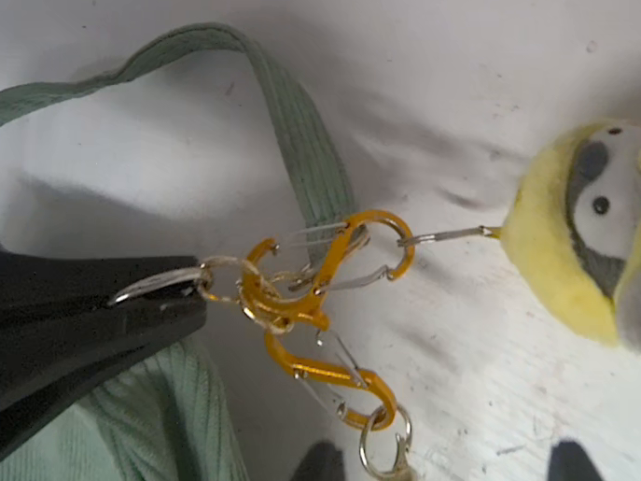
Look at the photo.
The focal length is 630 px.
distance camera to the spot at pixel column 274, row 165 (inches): 11.0
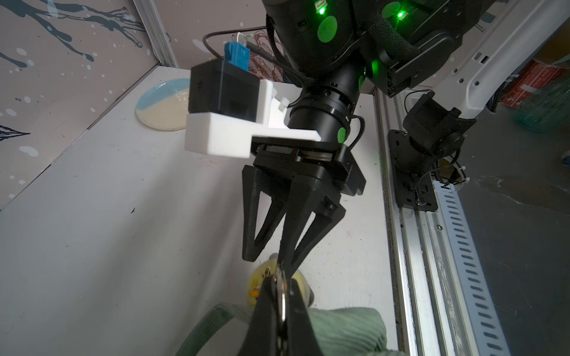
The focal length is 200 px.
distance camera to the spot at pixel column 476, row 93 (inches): 10.8
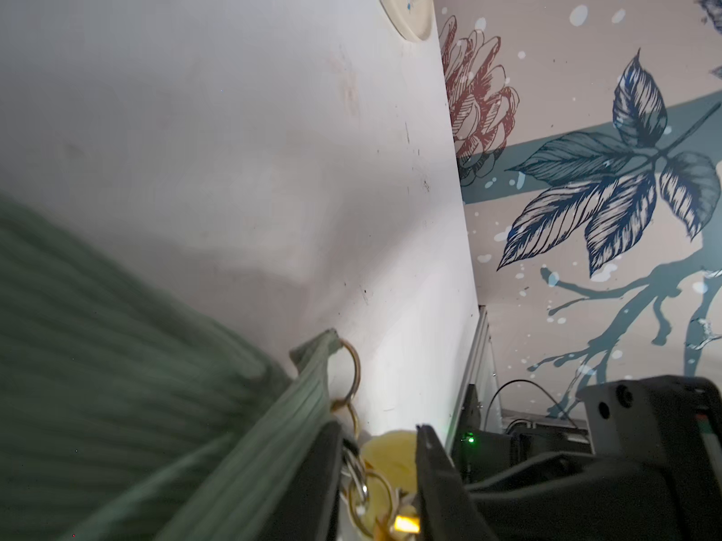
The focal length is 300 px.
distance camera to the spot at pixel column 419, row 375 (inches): 12.1
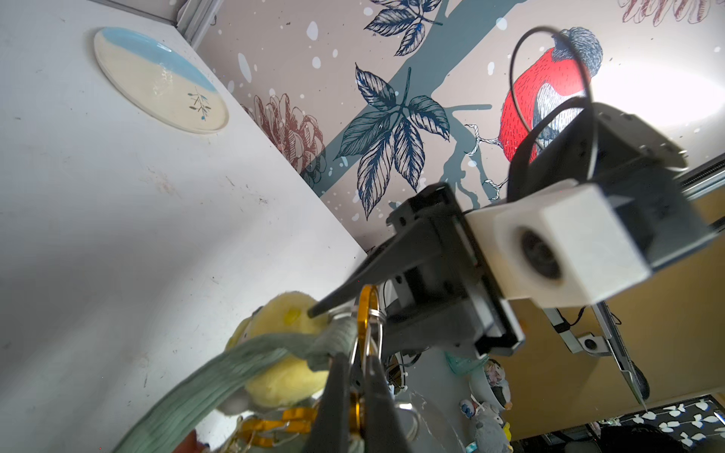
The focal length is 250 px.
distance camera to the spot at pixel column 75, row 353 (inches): 8.3
